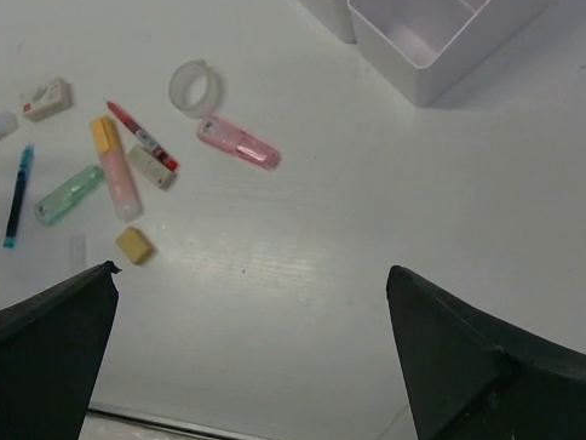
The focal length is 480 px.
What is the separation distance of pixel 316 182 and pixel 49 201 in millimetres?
281

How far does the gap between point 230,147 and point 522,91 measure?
258 mm

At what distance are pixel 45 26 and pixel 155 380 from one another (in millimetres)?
436

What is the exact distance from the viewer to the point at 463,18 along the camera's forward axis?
13.84 inches

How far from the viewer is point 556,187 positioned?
0.38 metres

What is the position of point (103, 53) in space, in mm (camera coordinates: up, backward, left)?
(187, -522, 214)

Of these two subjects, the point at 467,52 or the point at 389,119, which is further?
the point at 389,119

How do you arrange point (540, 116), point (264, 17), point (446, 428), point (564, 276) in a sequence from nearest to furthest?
point (446, 428), point (564, 276), point (540, 116), point (264, 17)

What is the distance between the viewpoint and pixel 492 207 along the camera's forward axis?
0.39 meters

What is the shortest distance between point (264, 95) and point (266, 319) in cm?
21.3

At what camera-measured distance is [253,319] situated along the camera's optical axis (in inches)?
16.49

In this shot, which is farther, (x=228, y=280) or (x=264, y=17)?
(x=264, y=17)

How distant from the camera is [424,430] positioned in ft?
0.38

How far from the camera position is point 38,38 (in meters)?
0.55

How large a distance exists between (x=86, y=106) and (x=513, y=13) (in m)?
0.42

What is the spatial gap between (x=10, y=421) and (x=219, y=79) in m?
0.43

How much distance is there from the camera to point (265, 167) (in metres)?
0.44

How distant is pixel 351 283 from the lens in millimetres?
406

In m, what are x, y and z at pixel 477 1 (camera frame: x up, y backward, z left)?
(0.180, -0.397, -0.153)

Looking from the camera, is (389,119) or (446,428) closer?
(446,428)

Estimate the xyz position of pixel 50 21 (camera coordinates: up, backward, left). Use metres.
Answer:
(0.240, -0.552, 0.293)

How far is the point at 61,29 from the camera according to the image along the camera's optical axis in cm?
54.5

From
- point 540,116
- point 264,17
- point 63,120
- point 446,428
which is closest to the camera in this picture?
point 446,428
